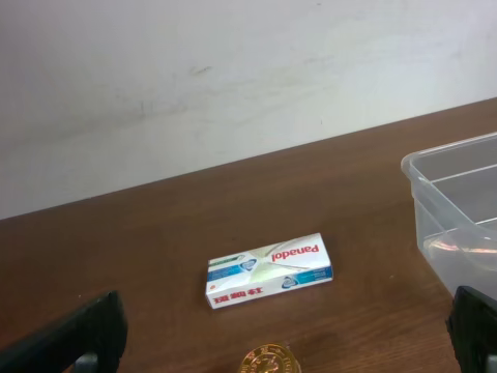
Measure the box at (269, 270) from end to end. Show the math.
True size ≈ 12.2 cm
Opposite edges: (206, 286), (327, 256)
Apparent size = sqrt((327 - 206)^2 + (286 - 256)^2) = 125 px
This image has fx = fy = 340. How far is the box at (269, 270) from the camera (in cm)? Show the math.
Distance = focal length * true size / apparent size = 340 * 12.2 / 125 = 33.2 cm
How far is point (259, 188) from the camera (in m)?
0.531
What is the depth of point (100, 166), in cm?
61.5
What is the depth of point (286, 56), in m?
0.568
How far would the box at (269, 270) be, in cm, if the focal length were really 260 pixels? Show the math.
Distance = focal length * true size / apparent size = 260 * 12.2 / 125 = 25.4 cm
